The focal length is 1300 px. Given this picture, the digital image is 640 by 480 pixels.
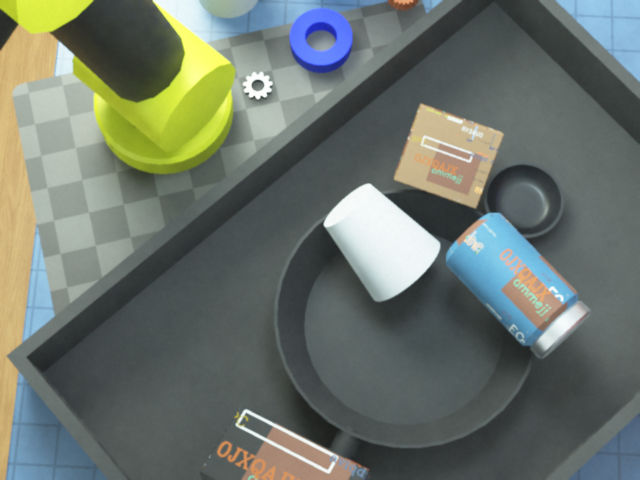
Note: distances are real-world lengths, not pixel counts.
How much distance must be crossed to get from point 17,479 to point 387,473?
0.335 m

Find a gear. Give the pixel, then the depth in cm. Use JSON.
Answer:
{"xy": [261, 93], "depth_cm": 127.8}

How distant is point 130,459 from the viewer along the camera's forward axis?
1.179 m

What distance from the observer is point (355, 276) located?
1224mm

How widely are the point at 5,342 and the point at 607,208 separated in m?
0.957

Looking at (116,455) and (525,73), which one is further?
(525,73)

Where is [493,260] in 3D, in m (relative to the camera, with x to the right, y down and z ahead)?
(0.149, 0.018, 1.119)

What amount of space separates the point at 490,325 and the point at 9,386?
0.869 metres

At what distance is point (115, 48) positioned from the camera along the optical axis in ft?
3.284

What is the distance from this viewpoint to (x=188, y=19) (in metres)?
1.309

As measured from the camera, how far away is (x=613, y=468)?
3.869 feet

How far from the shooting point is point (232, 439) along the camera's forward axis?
42.87 inches

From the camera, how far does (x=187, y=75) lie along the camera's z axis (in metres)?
1.133

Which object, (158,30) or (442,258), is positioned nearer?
(158,30)

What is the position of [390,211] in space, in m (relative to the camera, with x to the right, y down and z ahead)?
(0.063, -0.025, 1.155)

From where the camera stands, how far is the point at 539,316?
3.629 ft

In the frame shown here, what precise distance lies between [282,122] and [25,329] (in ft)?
1.040

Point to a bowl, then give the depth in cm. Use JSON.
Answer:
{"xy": [525, 197], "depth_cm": 124.7}

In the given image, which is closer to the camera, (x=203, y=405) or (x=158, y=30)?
(x=158, y=30)
